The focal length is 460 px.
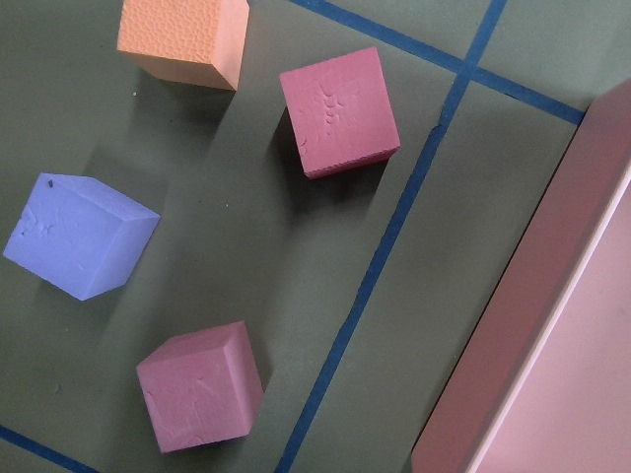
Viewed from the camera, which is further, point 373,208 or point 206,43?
point 373,208

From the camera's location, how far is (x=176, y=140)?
334 mm

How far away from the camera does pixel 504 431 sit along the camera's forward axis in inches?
13.17

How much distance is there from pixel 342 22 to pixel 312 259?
171 mm

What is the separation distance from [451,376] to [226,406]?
0.162 m

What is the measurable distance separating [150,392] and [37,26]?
0.277 metres

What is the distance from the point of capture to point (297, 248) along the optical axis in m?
0.335

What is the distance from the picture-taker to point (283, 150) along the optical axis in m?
0.330

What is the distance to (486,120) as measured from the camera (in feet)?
1.054

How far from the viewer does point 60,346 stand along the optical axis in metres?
0.350

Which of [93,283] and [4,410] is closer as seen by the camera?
[93,283]

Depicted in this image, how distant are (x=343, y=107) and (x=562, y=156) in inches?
6.57

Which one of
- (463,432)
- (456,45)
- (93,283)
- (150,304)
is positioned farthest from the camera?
(150,304)

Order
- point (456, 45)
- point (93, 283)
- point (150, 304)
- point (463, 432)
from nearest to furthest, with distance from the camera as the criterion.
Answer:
point (463, 432)
point (93, 283)
point (456, 45)
point (150, 304)

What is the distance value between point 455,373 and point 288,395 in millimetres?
124

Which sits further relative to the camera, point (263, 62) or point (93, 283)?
point (263, 62)

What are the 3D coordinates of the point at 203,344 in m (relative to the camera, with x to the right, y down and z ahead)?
(-0.075, 0.073, 0.302)

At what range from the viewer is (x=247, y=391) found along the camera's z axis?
303mm

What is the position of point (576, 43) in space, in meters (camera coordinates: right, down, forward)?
(0.180, -0.133, 0.314)

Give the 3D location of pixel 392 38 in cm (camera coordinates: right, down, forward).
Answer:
(5.4, -13.8, 32.1)

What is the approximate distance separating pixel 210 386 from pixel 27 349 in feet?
0.560

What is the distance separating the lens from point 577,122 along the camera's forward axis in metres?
0.318

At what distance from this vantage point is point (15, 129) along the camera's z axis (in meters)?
0.340
